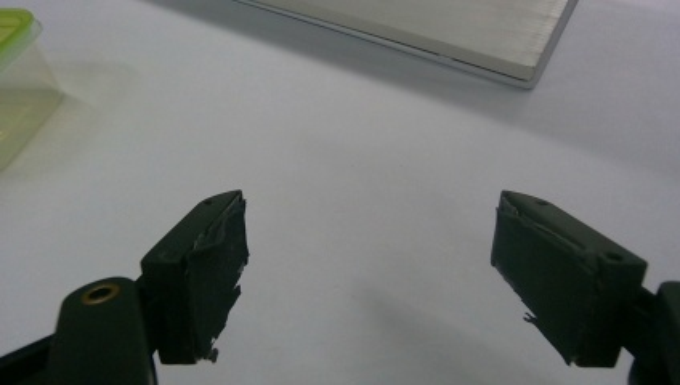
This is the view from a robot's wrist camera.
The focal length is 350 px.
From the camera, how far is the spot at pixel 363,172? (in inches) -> 7.4 in
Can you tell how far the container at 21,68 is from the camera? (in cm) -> 20.6 cm
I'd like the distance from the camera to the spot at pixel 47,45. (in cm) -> 27.7 cm
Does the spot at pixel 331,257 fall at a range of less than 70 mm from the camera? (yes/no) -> no
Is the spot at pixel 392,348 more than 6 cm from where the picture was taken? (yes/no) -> yes
